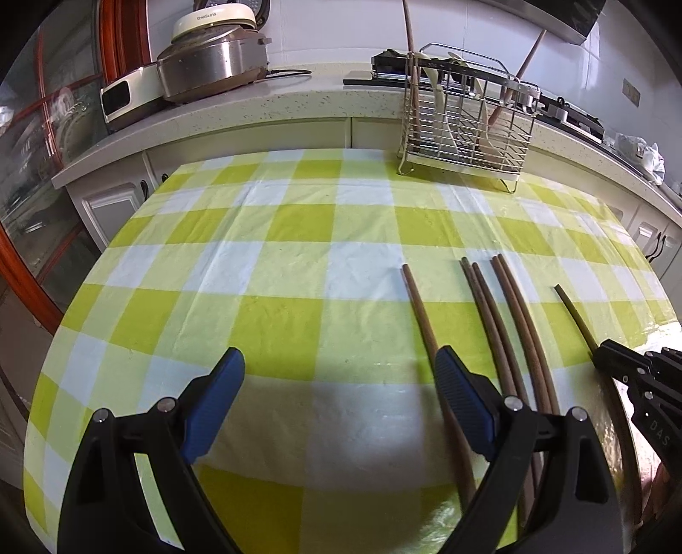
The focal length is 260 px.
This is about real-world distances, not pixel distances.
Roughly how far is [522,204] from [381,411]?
0.987 ft

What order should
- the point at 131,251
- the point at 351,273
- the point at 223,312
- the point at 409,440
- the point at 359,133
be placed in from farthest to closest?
the point at 359,133
the point at 131,251
the point at 351,273
the point at 223,312
the point at 409,440

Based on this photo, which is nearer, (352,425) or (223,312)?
(352,425)

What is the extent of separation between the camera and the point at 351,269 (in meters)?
0.19

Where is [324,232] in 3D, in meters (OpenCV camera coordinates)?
(-0.013, -0.040, 0.220)

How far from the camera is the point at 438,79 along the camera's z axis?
0.634 feet

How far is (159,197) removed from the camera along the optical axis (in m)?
0.29

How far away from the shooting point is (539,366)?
0.13 metres

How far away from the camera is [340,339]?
0.502ft

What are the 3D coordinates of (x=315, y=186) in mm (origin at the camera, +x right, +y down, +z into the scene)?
(-27, -105, 278)

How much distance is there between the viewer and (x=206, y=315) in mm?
165

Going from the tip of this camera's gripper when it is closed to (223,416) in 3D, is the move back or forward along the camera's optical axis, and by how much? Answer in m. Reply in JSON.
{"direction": "back", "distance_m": 0.045}

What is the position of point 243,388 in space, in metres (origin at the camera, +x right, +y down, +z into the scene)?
(-0.054, 0.060, 0.132)

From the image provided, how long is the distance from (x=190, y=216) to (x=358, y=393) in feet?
0.82

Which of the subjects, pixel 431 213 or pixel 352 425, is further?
pixel 431 213

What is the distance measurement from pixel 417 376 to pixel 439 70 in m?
0.27

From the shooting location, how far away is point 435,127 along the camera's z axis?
0.25 m

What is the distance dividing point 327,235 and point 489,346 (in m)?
0.15

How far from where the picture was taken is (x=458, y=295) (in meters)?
0.17

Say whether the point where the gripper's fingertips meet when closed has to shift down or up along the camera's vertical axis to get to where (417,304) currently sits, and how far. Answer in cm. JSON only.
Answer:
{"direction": "up", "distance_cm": 1.9}

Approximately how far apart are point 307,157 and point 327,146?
4.7cm

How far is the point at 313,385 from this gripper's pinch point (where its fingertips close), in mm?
26

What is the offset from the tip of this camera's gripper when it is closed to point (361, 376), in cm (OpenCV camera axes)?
(1.2, 1.8, 0.7)

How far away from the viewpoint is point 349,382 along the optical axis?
0.14m

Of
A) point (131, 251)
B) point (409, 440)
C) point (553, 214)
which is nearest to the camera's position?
point (409, 440)

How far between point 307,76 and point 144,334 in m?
0.70

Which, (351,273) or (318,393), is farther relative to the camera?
(351,273)
